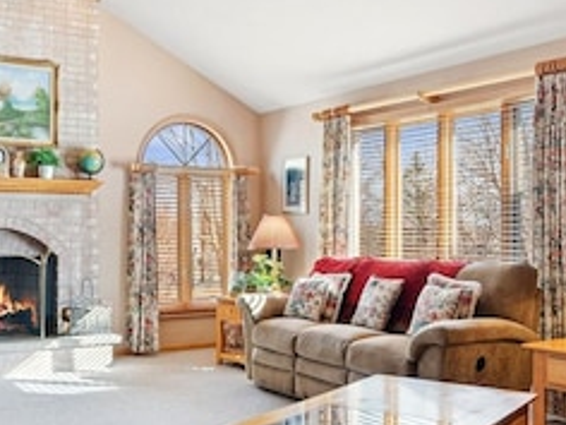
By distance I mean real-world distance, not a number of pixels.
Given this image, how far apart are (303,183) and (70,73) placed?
8.02 ft

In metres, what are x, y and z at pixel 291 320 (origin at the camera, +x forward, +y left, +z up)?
(5.91, -0.06, -0.84)

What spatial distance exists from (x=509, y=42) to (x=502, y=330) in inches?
81.6

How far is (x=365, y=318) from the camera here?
221 inches

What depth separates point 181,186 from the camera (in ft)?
25.3

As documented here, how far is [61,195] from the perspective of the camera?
6.94 meters

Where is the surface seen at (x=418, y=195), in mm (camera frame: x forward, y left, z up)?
(6431, -1130, 135)

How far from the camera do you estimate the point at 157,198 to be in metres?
7.52

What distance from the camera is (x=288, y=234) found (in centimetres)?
729

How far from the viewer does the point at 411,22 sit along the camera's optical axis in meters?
5.69

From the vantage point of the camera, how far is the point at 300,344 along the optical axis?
5.47 m

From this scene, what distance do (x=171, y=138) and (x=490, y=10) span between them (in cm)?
361

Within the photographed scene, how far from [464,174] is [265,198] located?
103 inches

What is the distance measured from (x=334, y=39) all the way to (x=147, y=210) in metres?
2.44

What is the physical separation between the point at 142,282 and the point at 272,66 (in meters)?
2.38

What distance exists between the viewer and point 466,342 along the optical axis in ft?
15.0

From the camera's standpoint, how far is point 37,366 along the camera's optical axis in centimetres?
653

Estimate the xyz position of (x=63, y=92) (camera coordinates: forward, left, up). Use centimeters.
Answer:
(710, 205, 111)
